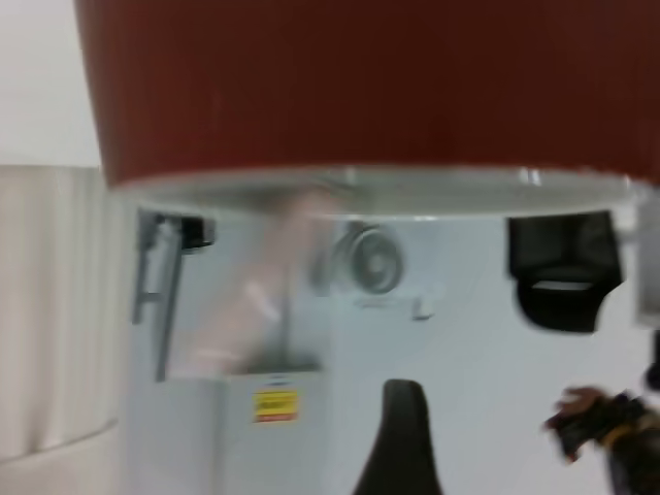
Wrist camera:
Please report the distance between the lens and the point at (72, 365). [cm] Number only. 83.4
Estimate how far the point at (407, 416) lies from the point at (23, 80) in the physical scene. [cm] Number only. 35.9
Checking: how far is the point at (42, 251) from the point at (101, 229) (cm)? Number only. 9.2
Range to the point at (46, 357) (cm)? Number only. 79.6
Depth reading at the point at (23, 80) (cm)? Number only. 37.8
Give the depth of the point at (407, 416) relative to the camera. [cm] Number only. 10.7
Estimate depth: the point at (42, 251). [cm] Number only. 76.7
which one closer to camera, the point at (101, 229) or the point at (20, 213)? point at (20, 213)
